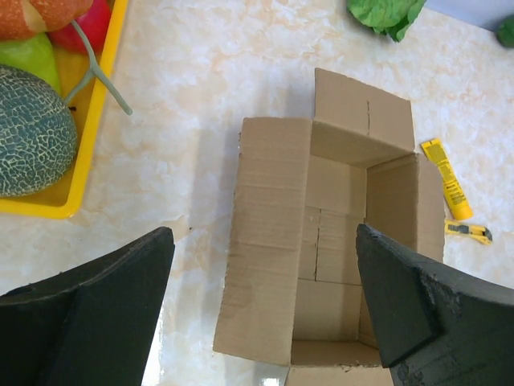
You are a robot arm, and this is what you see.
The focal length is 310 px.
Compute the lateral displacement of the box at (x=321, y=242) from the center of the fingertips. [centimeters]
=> right 8.6 cm
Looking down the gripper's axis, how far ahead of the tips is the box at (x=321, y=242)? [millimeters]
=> ~160 mm
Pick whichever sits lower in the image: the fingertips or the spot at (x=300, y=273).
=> the spot at (x=300, y=273)
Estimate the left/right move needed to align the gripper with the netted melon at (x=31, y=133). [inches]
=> left 7.6 in
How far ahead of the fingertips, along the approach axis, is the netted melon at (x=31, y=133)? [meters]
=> ~0.121 m
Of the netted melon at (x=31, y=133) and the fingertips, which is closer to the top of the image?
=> the netted melon at (x=31, y=133)
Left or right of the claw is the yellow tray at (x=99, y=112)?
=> left
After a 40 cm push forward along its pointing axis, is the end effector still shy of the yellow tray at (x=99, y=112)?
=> nope
